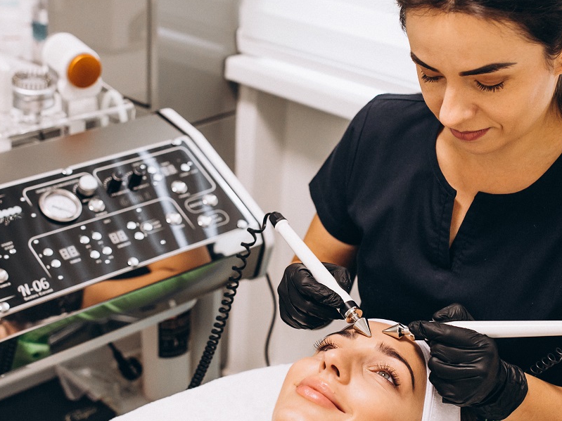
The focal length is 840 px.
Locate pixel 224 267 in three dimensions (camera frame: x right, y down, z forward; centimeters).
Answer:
(-10, 10, 152)

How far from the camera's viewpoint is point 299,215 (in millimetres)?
2239

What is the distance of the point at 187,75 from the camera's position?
201cm

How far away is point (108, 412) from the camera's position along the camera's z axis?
185 centimetres

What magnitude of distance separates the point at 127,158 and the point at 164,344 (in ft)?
1.40

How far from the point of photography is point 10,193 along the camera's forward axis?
138 centimetres

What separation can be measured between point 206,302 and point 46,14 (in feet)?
3.06

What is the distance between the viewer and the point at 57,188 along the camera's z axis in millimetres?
1419

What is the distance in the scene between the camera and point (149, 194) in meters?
1.49

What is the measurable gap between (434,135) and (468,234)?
0.59 ft

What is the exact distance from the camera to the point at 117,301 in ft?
4.52

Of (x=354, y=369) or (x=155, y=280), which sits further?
(x=155, y=280)

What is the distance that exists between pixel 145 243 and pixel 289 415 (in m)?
0.43

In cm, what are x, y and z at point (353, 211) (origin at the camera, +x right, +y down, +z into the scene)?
(12, 0, 140)

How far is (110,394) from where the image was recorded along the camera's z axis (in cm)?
190

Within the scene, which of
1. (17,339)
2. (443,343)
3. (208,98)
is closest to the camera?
(443,343)

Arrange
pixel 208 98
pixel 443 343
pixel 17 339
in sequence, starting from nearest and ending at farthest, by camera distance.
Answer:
pixel 443 343 < pixel 17 339 < pixel 208 98

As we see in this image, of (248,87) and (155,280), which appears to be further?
(248,87)

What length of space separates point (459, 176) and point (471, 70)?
0.95 ft

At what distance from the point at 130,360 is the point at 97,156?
1.95ft

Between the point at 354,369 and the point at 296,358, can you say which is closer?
the point at 354,369

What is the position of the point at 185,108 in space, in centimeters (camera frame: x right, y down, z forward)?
(-23, -25, 203)

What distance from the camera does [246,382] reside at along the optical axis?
4.73 ft
